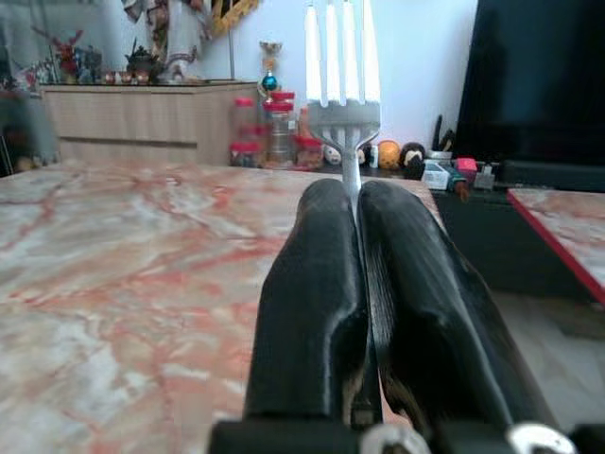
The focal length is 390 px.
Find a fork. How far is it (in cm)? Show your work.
Location: (345, 127)
Opposite edges: (309, 110), (379, 108)
Size in the image = √((379 − 309)² + (110 − 108)²) = 70 px
Physical size ≈ 2.1 cm
Distance from the camera = focal length × physical size / size in the image = 390 × 2.1 / 70 = 11.7 cm
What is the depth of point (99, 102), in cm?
117.3
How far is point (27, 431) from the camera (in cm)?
23.2
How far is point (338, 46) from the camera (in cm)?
12.3
